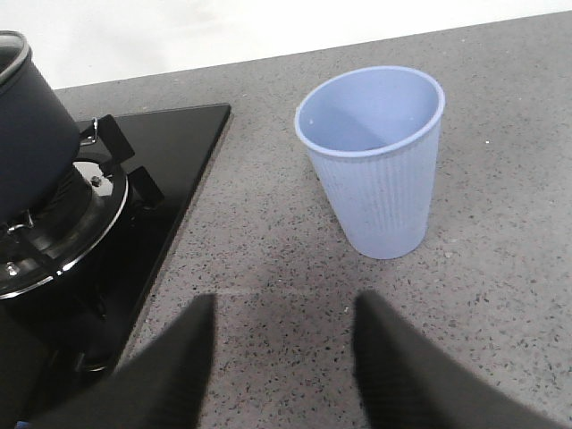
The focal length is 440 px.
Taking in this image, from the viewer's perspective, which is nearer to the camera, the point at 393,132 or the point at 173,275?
the point at 393,132

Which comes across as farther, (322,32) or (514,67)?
(322,32)

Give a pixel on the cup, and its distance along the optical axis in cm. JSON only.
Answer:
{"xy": [376, 161], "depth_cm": 21.9}

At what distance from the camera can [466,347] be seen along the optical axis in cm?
24.9

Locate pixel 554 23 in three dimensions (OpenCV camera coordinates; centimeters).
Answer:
(26.9, -18.4, 44.6)

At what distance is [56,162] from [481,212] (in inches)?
12.93

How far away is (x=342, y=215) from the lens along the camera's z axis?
0.276m

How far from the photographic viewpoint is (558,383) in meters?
0.225

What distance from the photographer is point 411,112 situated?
0.267 m

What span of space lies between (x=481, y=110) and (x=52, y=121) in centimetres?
36.0

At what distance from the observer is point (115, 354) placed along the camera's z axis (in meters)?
0.303

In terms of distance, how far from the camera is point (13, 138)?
1.053 ft

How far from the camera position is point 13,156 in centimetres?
32.3

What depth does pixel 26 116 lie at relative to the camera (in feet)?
1.080

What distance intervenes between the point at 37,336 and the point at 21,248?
0.075 meters

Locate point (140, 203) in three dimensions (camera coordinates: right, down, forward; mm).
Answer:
(-139, -2, 410)

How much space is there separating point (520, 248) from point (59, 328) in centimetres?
33.1

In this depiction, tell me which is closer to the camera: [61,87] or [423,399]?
[423,399]
